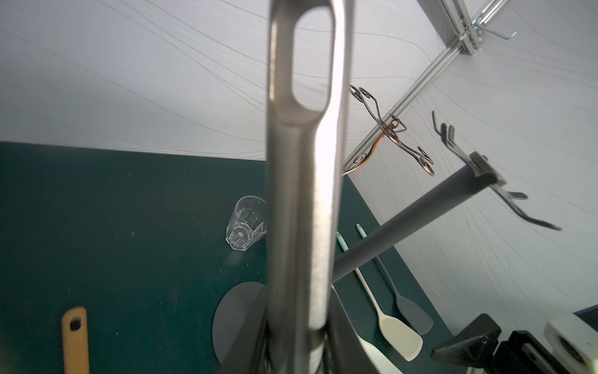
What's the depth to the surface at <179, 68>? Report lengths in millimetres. 375 millimetres.
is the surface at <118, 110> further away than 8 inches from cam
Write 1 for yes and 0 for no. 1
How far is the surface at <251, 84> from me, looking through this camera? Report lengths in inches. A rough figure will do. 19 inches.
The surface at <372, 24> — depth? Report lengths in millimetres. 486 millimetres.
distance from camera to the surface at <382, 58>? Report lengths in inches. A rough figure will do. 23 inches.
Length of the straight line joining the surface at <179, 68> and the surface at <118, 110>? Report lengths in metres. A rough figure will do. 0.13 metres.
